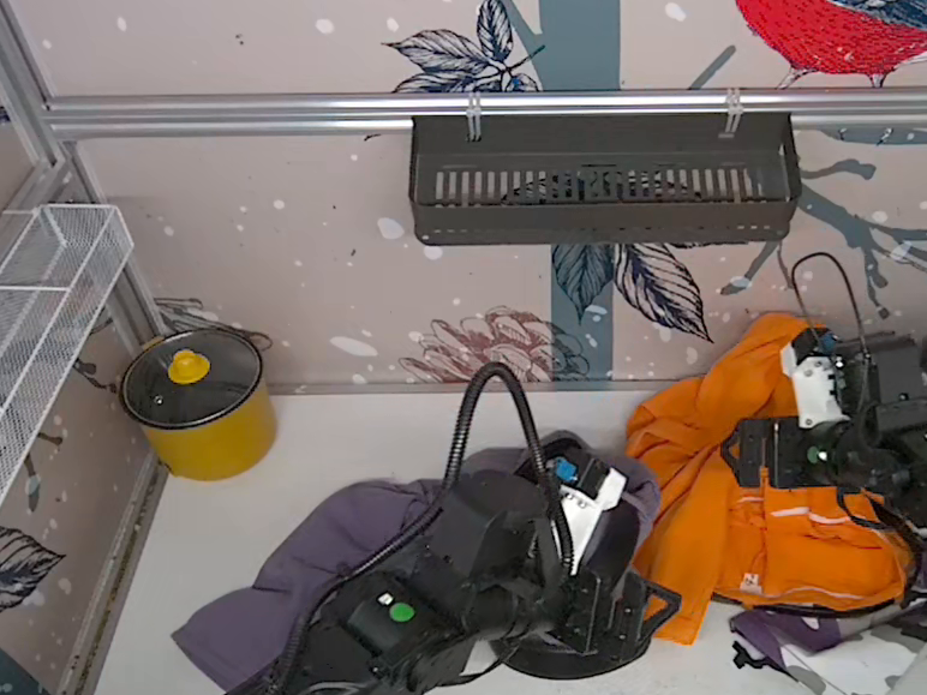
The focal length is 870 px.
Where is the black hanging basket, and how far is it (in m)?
(483, 180), 1.082 m
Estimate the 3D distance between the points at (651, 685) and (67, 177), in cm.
86.2
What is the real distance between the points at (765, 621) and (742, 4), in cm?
66.1
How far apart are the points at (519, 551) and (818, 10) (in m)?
0.681
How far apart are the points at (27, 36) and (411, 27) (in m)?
0.393
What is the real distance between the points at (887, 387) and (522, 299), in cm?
59.3
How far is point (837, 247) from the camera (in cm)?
111.7
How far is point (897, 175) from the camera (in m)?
1.037
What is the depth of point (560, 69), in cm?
95.0
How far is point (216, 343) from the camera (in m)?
1.128
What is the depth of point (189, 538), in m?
1.096
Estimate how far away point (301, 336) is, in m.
1.224
